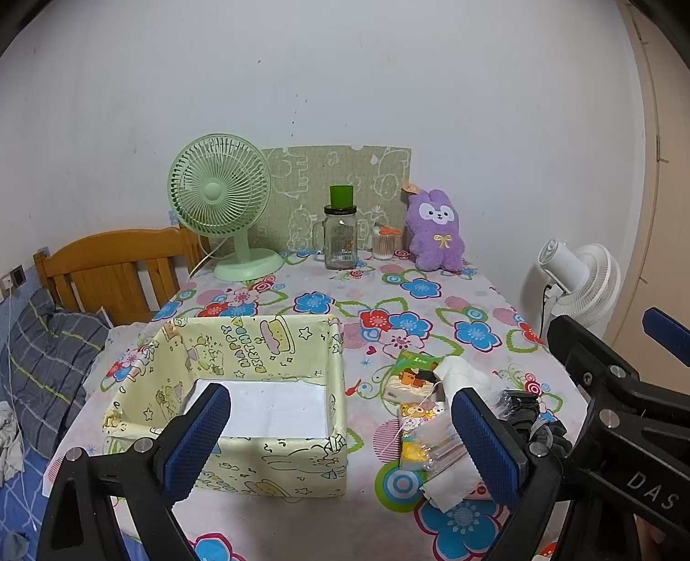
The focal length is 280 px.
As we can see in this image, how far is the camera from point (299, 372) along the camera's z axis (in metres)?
0.30

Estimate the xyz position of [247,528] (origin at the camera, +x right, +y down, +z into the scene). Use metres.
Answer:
(-0.081, 0.203, 0.157)

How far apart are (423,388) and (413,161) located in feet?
1.95

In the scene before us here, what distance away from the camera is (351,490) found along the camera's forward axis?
19.9 cm

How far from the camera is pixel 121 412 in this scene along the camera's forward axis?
16.0 cm

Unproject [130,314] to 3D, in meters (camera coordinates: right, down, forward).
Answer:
(-0.774, 0.104, 0.799)

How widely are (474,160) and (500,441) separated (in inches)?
30.86

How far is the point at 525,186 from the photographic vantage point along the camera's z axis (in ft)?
2.30

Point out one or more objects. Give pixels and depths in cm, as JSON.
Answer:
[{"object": "green patterned board", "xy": [299, 186], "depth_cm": 70.4}, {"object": "mint-green desk fan", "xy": [227, 206], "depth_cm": 49.5}, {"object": "green cap", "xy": [341, 196], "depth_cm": 59.2}, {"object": "pale yellow cartoon-print open box", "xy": [263, 354], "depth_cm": 29.3}, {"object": "wooden headboard", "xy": [116, 271], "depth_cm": 72.9}, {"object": "purple plush rabbit", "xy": [436, 229], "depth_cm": 63.2}]

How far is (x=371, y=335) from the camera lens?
1.369ft

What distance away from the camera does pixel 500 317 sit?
458 mm

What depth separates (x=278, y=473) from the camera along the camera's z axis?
6.43 inches

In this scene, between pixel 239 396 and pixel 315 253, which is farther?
pixel 315 253

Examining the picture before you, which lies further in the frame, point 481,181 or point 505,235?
point 505,235

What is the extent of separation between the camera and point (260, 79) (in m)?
0.57

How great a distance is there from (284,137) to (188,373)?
1.966 ft

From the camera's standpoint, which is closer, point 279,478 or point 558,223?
point 279,478

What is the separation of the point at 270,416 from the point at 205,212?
0.40m
